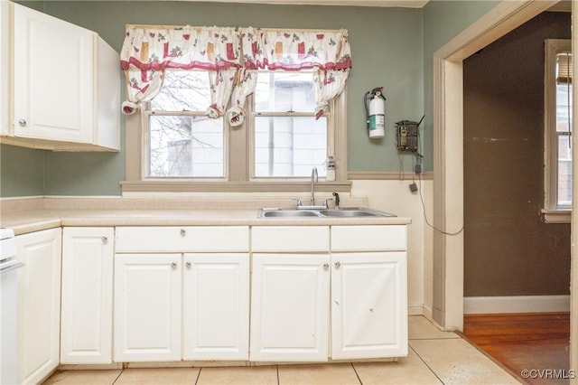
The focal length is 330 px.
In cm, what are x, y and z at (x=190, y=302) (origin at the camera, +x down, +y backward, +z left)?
(60, -182, 54)

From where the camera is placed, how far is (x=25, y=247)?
1.56 metres

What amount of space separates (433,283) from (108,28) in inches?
121

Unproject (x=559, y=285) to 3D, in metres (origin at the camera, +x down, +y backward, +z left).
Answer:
(0.76, -2.73, -2.23)

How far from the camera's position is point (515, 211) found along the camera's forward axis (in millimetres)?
2691

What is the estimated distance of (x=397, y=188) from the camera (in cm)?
264

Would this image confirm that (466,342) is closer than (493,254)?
Yes

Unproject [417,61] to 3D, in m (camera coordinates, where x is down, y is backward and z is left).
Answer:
(-1.04, -2.64, -1.02)

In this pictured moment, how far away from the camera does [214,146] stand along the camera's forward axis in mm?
2576

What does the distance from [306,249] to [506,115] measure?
80.8 inches

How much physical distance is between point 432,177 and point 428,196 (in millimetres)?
160

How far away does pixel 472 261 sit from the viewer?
8.82 feet

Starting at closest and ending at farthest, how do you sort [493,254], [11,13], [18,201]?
1. [11,13]
2. [18,201]
3. [493,254]

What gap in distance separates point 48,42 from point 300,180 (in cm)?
179

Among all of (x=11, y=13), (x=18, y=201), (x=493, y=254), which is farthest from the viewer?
(x=493, y=254)

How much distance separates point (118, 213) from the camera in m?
2.06

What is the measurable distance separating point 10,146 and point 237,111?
1.47m

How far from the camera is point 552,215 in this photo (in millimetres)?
2680

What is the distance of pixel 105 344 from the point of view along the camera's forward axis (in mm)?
1809

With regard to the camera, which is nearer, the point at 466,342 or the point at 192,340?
the point at 192,340

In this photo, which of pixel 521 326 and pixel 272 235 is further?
pixel 521 326

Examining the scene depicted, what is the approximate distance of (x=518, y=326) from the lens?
245 centimetres

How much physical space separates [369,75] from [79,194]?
7.83 ft
